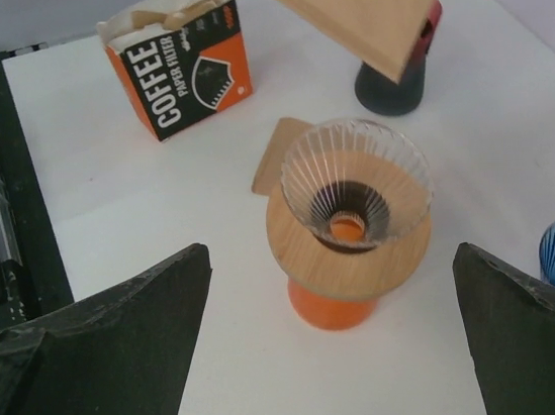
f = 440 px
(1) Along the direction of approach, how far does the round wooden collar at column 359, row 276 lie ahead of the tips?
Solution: About 6 centimeters along the axis.
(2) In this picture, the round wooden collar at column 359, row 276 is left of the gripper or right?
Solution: I'm going with right.
